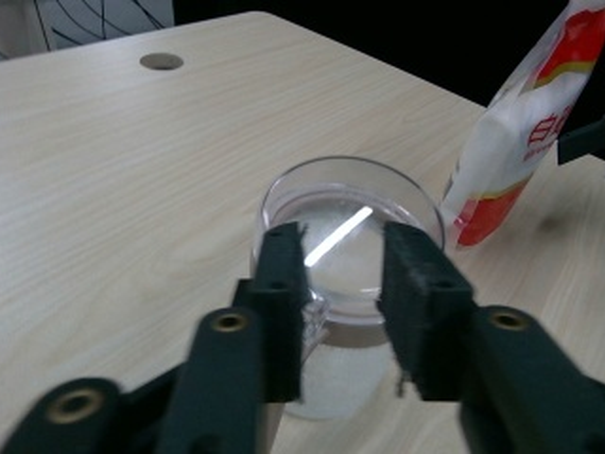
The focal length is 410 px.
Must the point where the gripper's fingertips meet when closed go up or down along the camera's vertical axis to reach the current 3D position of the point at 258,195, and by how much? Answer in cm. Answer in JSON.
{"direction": "up", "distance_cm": 3.3}

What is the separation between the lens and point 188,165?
348 mm

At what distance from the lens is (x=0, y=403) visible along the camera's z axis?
197mm

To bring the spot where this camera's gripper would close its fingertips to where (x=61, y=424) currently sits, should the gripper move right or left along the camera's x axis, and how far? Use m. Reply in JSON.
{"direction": "left", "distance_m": 0.045}

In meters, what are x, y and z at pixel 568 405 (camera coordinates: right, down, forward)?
(0.034, 0.023, 0.052)

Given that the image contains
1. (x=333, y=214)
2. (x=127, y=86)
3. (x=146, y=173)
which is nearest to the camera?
(x=333, y=214)

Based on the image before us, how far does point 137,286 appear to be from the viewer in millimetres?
254

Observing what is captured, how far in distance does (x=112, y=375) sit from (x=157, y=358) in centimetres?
2.3

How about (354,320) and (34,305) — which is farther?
(34,305)

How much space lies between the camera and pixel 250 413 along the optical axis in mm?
53

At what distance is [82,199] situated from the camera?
0.989ft

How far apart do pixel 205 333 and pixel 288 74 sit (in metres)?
0.481

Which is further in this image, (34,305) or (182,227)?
(182,227)

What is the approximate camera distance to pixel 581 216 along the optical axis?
0.371 m

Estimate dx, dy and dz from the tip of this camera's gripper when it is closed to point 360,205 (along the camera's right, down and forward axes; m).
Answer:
(0.015, -0.018, 0.077)

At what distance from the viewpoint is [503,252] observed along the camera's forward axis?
0.322 metres

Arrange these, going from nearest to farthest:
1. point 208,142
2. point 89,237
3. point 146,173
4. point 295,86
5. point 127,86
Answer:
point 89,237 → point 146,173 → point 208,142 → point 127,86 → point 295,86

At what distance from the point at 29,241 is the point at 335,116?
305mm

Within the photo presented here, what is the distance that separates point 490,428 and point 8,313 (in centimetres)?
25.5

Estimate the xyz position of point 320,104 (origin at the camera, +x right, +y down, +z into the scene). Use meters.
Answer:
(0.020, -0.136, 0.459)

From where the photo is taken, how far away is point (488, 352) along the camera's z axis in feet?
0.210

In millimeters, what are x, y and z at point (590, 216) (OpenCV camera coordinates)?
(268, -10, 373)

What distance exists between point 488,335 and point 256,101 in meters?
0.414

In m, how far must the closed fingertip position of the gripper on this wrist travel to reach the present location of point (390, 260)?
0.016

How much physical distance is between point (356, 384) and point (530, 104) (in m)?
0.179

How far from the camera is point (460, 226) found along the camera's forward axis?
0.929 ft
